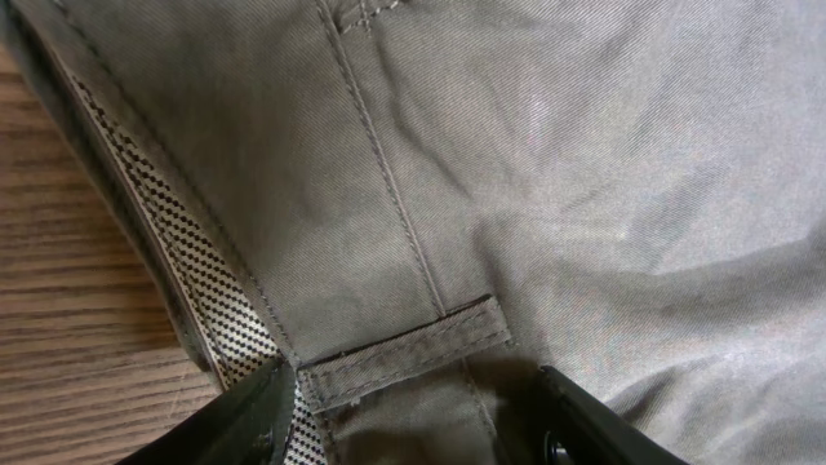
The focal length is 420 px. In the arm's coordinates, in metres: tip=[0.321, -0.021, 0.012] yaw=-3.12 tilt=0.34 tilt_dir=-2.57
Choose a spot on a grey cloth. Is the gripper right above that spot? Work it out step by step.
Grey cloth: at (429, 154)
Going straight down, the gripper lands at: (405, 370)
Error right in the image ≈ 0.008 m
Error up in the image ≈ 0.050 m
Image right, in the arm's axes = (cos(yaw), sin(yaw)) = (cos(-3.12), sin(-3.12)) = (-1.000, -0.022)
Image up, in the arm's axes = (-sin(yaw), cos(yaw)) = (0.022, -1.000)
Move = error right * image right + error up * image up = 0.008 * (-1.000, -0.022) + 0.050 * (0.022, -1.000) = (-0.007, -0.050) m
Target = tip + move = (0.321, -0.021) + (-0.007, -0.050) = (0.314, -0.071) m
Distance to move = sqrt((-0.007)^2 + (-0.050)^2) = 0.050 m
Lined up (within 0.02 m)? 0.050 >= 0.02, so no
